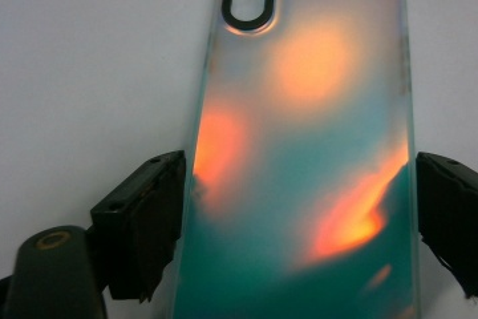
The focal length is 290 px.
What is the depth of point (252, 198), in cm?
8.4
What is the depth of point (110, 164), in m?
0.105
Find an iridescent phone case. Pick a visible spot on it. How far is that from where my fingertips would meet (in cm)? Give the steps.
Where the fingertips would meet: at (296, 178), depth ≈ 11.4 cm
Iridescent phone case: at (300, 233), depth ≈ 8.1 cm
Forward = object depth - fingertip depth = 8.1 - 11.4 = -3.3 cm
Right of the fingertips ≈ -0.2 cm
Down from the fingertips ≈ 1.3 cm
Distance = √(forward² + right² + down²) = √((-3.3)² + (-0.2)² + 1.3²) = 3.6 cm
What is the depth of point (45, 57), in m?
0.115
